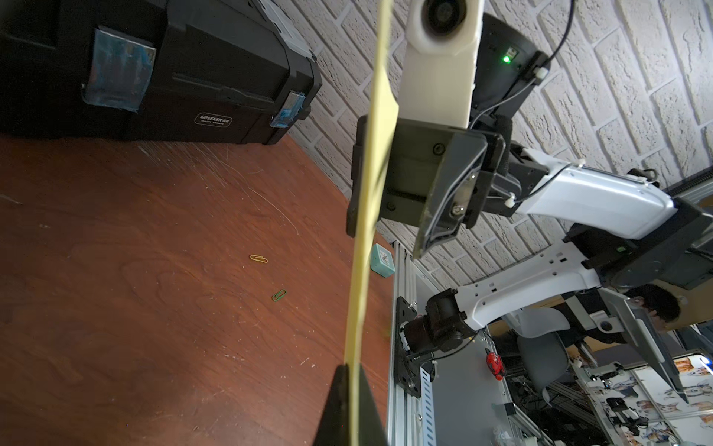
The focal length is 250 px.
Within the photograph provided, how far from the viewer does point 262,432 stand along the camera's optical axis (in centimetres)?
26.3

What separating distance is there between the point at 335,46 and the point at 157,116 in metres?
0.402

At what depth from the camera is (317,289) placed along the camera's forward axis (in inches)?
16.71

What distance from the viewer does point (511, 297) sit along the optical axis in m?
0.400

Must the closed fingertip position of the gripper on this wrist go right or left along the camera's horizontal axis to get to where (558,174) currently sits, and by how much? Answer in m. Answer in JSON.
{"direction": "right", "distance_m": 0.228}

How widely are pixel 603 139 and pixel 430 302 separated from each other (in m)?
0.508

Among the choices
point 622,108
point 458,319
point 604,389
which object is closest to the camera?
point 458,319

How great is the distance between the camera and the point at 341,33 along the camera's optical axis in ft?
1.762

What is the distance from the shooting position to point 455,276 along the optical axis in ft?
2.602

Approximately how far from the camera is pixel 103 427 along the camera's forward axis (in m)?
0.191

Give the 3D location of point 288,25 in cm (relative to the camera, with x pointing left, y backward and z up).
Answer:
(11.1, -44.2, 33.9)

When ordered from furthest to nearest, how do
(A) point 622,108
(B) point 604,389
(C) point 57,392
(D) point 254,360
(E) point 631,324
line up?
(B) point 604,389 > (E) point 631,324 > (A) point 622,108 > (D) point 254,360 > (C) point 57,392

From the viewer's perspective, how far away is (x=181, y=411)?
0.741ft

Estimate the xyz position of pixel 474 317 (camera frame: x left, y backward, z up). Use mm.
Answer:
(-209, -426, -139)

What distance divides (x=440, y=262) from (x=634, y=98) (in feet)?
1.724

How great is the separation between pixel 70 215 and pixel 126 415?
0.590 feet

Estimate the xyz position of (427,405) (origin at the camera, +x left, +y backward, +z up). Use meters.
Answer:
(-0.145, -0.475, -0.313)

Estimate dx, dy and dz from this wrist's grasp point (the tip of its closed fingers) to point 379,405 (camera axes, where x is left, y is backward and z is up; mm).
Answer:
(-45, -300, -209)

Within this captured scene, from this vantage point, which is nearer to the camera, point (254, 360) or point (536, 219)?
point (254, 360)

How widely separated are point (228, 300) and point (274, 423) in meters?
0.139

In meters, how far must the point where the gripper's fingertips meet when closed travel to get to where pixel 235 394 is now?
0.236

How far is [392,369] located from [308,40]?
0.663 metres

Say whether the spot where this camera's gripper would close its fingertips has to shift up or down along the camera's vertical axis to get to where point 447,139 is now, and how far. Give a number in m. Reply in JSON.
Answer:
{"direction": "up", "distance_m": 0.102}

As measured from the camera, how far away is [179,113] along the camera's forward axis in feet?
1.047

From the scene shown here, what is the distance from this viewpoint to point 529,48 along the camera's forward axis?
0.210 metres

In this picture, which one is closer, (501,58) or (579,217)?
(501,58)

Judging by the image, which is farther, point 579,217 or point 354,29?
point 354,29
